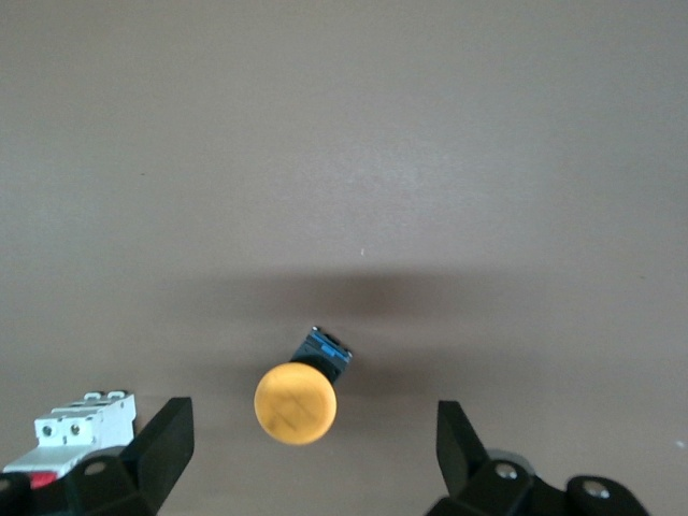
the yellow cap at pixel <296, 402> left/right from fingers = left 1.2 cm
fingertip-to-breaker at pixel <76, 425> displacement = left 14.6 cm, then down 4.6 cm, then forward 7.3 cm
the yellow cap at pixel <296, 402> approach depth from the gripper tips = 2.9 cm
